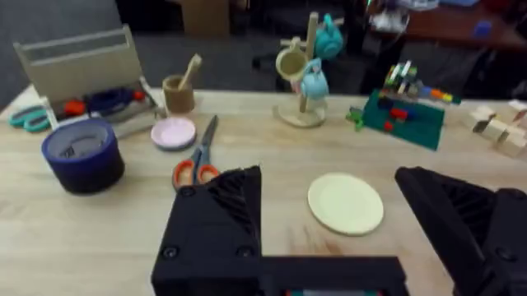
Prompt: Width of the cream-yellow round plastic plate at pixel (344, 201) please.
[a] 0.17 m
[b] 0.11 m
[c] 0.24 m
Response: b

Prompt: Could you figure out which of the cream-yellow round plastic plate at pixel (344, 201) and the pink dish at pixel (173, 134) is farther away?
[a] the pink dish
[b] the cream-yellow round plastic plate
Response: a

